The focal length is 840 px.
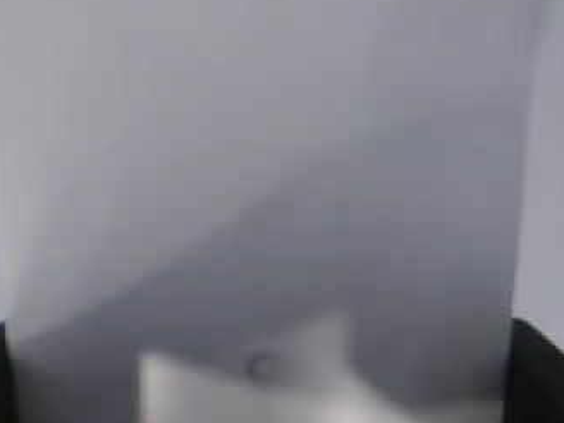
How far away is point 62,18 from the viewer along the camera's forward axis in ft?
0.298

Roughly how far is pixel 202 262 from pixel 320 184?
17 millimetres

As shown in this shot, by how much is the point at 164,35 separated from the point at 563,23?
176 mm

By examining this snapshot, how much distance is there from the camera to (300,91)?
0.094 meters

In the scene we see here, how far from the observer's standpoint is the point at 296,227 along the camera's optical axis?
0.322 feet

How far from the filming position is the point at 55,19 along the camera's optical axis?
91mm

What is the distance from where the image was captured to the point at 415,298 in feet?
0.333

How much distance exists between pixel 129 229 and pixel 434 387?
0.042m

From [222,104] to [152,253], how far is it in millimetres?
19

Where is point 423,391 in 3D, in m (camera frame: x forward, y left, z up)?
(0.106, -0.018, -0.022)

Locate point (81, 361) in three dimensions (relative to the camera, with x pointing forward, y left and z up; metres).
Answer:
(0.102, 0.024, -0.018)

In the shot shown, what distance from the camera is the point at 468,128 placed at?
0.096 m

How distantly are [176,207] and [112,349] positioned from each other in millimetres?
19

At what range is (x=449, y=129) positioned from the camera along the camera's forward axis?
9.6cm

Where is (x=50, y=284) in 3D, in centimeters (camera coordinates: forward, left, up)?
(9.9, 2.7, -0.9)

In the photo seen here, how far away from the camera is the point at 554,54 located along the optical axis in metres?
0.240

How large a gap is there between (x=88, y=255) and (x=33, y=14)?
2.8 cm

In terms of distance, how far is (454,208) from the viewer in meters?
0.099
